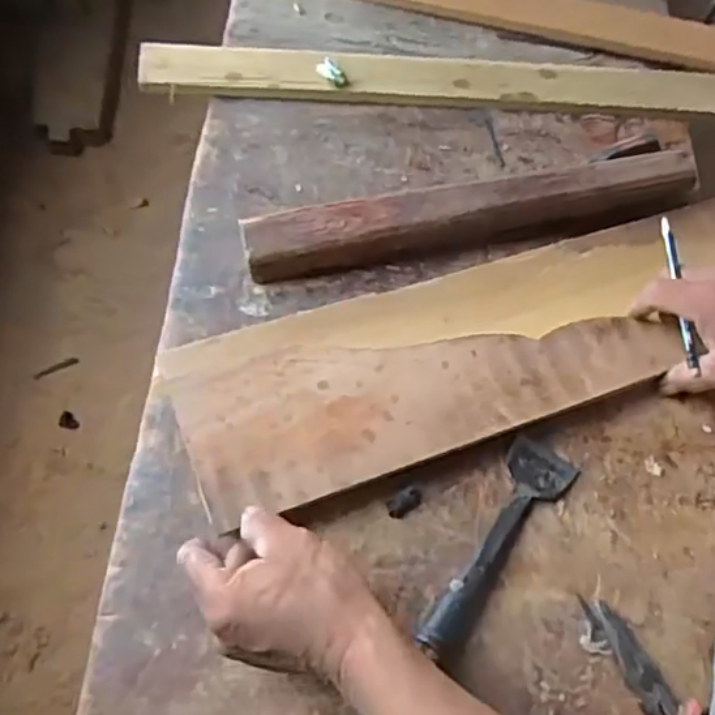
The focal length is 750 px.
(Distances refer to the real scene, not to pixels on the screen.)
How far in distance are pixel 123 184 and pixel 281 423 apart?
3.624ft

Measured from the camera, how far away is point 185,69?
2.331 ft

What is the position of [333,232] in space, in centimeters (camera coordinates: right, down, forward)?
(-2.0, -10.2, 61.1)

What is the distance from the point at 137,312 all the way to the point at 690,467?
1.08m

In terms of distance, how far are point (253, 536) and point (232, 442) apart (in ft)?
0.30

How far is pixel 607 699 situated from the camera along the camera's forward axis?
509 millimetres

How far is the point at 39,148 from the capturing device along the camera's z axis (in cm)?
146.7

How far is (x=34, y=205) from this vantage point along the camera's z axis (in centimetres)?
142.5

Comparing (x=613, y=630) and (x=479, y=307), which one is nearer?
(x=613, y=630)

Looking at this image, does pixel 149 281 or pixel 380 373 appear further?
pixel 149 281

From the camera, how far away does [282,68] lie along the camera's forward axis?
0.72m

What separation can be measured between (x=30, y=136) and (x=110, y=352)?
18.60 inches

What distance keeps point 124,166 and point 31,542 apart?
0.75 m

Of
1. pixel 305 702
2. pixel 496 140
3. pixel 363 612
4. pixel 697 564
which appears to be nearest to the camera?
pixel 363 612

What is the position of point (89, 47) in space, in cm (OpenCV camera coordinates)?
(-55.4, -64.0, 154.1)

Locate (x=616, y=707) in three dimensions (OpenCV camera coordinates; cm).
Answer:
(17.6, 23.8, 50.7)

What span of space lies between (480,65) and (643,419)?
384 millimetres

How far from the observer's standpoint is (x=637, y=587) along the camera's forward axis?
548 millimetres

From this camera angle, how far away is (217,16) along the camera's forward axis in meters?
1.57

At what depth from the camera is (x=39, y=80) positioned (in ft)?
4.83

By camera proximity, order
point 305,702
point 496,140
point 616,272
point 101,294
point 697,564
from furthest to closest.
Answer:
point 101,294, point 496,140, point 616,272, point 697,564, point 305,702

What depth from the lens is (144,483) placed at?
1.823 ft
